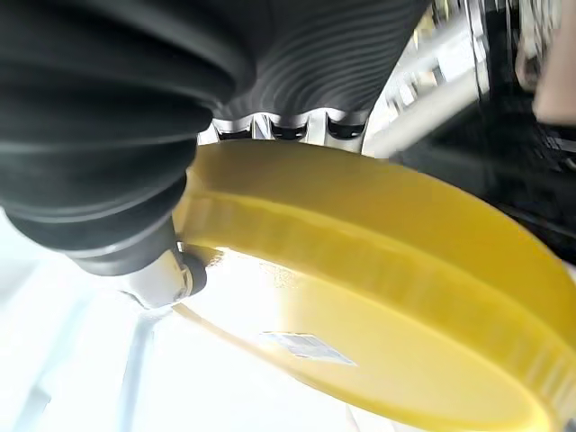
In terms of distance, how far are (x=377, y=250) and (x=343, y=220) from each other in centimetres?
1.2

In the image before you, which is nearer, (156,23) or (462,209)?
(156,23)

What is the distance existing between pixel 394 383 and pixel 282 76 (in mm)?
161

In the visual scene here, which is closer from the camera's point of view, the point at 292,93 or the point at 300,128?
the point at 292,93

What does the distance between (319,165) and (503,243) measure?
57 millimetres

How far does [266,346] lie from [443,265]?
0.561 feet

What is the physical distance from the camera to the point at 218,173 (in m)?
0.096

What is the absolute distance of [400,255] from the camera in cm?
7.7

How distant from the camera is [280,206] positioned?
8.6 centimetres

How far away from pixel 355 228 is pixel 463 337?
1.53 inches

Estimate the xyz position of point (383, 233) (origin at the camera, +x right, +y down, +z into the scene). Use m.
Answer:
(0.030, 0.001, 0.077)

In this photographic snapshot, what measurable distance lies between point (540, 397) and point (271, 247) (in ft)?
0.290

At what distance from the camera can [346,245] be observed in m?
0.079

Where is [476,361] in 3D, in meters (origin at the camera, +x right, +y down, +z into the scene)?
(0.053, 0.034, 0.074)

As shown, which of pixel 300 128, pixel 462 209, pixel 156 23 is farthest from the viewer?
pixel 300 128

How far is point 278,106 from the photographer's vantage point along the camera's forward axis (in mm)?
87

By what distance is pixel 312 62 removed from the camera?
6.9cm

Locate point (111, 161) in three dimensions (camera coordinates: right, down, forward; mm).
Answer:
(-28, -12, 49)

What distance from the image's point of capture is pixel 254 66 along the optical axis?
0.060 meters

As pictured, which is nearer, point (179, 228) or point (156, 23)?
point (156, 23)

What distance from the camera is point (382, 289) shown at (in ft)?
0.253

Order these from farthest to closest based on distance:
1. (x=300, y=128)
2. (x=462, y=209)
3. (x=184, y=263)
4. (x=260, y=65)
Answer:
1. (x=300, y=128)
2. (x=184, y=263)
3. (x=462, y=209)
4. (x=260, y=65)

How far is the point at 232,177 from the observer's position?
3.67 inches
